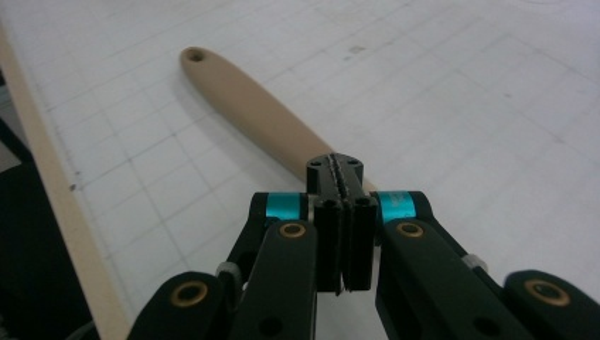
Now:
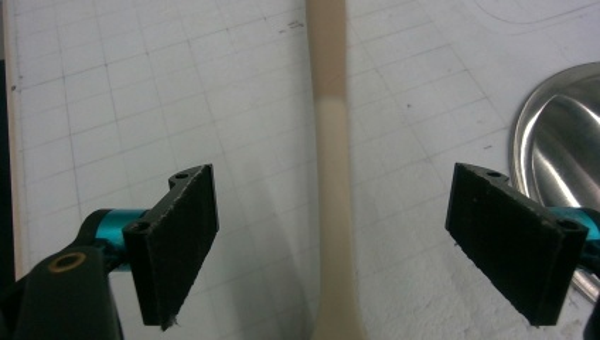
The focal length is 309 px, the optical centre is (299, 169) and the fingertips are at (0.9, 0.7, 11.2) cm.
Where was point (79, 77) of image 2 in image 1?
[149, 154]
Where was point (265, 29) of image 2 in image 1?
[328, 60]
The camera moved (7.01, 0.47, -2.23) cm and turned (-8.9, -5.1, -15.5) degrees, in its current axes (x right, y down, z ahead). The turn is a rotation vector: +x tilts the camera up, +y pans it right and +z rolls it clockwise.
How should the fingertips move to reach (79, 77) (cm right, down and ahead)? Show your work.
Match in image 1: (149, 154)
Lens distortion: small
With the camera's turn undone = (149, 154) rotated by (8.9, 5.1, 15.5) degrees = (193, 71)
Parallax in x = 193 - 79 = 114 px
Pixels from centre = 193 - 299 = -106 px
Depth = (focal length * move right - pixels from centre * move ahead) / parallax = (309 * 7.01 - (-106) * (-2.23)) / 114 = (2166.09 - 236.38) / 114 = 1929.71 / 114 = 16.9 cm
Right of the camera: about -12.2 cm
Down from the camera: about -5.1 cm
From the fingertips = (right, down, depth) - fingertips = (-12.2, -5.1, 16.9) - (0.9, 0.7, 11.2) = (-13.1, -5.8, 5.7) cm
Would the fingertips close on that exact spot? no
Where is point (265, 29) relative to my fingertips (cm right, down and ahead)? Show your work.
Match in image 1: (328, 60)
Lens distortion: small
With the camera's turn undone = (328, 60) rotated by (8.9, 5.1, 15.5) degrees = (396, 18)
Parallax in x = 396 - 265 = 131 px
Pixels from centre = 396 - 299 = 97 px
Depth = (focal length * move right - pixels from centre * move ahead) / parallax = (309 * 7.01 - 97 * (-2.23)) / 131 = (2166.09 - (-216.31)) / 131 = 2382.4 / 131 = 18.2 cm
Right of the camera = (x - centre x) * depth / focal length = (265 - 299) * 18.2 / 309 = -2.0 cm
Down from the camera = (y - centre y) * depth / focal length = (29 - 169) * 18.2 / 309 = -8.2 cm
From the fingertips = (right, down, depth) - fingertips = (-2.0, -8.2, 18.2) - (0.9, 0.7, 11.2) = (-2.9, -8.9, 7.0) cm
Would the fingertips close on that exact spot? no
